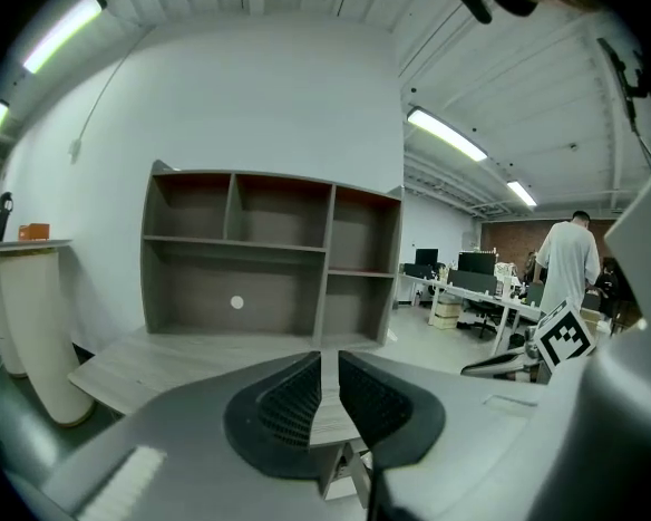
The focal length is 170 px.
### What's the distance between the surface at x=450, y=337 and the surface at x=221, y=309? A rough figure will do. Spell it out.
Two hundred ninety-seven centimetres

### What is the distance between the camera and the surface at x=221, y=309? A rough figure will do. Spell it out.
Fifty-six centimetres

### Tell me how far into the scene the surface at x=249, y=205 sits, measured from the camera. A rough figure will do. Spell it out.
Fifty-six centimetres

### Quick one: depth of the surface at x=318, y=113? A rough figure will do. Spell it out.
Fifty-nine centimetres

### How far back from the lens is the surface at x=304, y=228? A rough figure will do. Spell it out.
Sixty-two centimetres

